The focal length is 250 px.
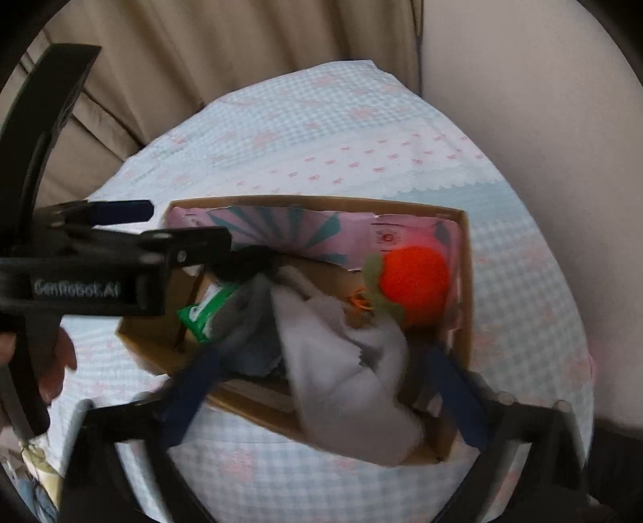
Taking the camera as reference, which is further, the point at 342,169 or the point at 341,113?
the point at 341,113

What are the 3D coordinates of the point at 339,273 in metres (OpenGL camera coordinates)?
(0.018, 0.001, -0.253)

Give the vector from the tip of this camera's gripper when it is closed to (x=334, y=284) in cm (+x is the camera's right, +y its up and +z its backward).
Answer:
(1.2, 2.7, -12.2)

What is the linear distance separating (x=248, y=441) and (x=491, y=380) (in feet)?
0.83

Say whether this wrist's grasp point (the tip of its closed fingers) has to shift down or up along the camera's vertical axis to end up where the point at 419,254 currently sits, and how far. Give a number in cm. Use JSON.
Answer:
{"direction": "up", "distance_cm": 5.2}

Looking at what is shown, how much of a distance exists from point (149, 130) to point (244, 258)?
76.7cm

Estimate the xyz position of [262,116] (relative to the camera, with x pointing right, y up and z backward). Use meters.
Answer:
(-0.128, 0.337, -0.442)

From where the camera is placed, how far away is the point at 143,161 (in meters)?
0.51

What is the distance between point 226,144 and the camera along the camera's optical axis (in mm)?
438

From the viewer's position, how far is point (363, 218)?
188mm

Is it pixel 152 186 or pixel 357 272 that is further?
pixel 152 186

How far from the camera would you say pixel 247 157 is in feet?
1.31

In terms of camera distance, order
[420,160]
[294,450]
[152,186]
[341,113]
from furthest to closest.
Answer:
[152,186] > [341,113] > [420,160] > [294,450]

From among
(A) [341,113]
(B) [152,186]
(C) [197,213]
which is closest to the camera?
(C) [197,213]

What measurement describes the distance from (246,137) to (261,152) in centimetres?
7.9

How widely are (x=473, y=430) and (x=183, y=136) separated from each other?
28.55 inches

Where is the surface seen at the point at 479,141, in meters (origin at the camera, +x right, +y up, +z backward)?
(0.371, 0.314, -0.432)

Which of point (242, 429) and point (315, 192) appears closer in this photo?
point (242, 429)

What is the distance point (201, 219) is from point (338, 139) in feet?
0.83

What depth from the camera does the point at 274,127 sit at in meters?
0.42

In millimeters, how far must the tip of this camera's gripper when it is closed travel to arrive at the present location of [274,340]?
85

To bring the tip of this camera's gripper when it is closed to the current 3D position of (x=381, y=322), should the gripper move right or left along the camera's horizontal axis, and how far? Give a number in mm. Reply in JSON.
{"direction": "right", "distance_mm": 43}

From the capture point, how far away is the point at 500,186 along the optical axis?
0.877 ft

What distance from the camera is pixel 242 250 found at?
0.25 metres

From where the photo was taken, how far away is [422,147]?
1.051 feet

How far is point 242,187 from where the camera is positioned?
0.37m

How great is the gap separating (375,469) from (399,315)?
14.7 centimetres
